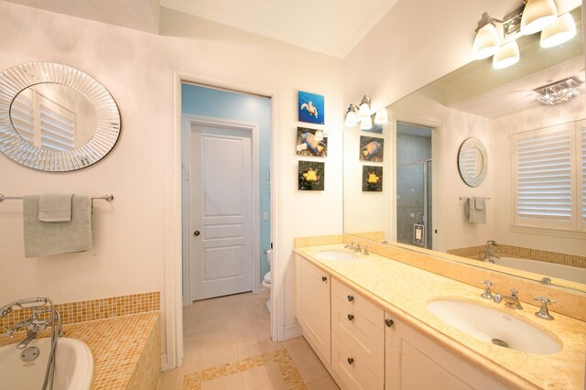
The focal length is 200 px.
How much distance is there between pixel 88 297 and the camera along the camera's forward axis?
4.46 feet

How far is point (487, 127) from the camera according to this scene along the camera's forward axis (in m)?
1.05

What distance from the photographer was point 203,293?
256 centimetres

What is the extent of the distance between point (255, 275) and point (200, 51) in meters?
2.53

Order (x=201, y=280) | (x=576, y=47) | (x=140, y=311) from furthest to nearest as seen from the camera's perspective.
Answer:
(x=201, y=280) → (x=140, y=311) → (x=576, y=47)

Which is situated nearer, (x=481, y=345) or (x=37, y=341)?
(x=481, y=345)

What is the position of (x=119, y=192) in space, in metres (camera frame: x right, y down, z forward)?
(-1.22, -0.02, 1.42)

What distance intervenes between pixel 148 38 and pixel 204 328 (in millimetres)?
2539

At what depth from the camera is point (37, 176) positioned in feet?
4.16

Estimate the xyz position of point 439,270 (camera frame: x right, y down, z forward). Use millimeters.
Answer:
(898, 464, 1238)

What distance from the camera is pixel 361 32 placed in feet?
6.10

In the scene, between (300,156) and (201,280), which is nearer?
(300,156)

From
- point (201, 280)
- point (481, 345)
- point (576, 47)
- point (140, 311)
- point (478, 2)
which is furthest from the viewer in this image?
point (201, 280)

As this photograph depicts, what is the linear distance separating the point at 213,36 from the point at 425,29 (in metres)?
1.59

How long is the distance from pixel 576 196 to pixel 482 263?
46cm

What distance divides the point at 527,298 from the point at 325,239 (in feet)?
4.39

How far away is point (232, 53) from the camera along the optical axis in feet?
5.59

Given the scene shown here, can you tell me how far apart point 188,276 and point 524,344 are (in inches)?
109

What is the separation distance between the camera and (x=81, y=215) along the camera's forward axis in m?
1.29

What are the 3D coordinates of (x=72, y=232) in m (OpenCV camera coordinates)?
(-1.39, 0.23, 1.27)

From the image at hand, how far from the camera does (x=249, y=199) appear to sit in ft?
9.08

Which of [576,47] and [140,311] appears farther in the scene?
[140,311]

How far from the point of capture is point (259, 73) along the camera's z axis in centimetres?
179
